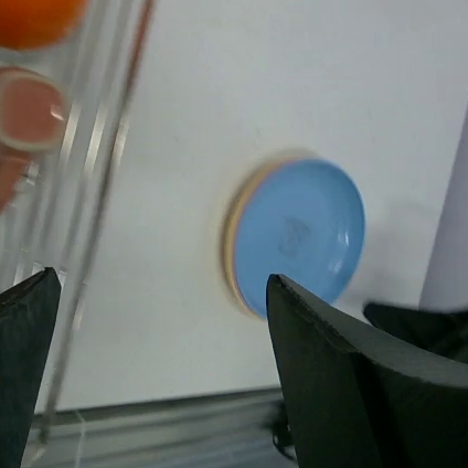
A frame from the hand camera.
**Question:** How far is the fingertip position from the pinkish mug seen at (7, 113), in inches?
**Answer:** 5.8

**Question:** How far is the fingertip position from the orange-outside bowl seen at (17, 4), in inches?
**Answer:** 9.0

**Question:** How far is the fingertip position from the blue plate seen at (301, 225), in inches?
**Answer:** 16.4

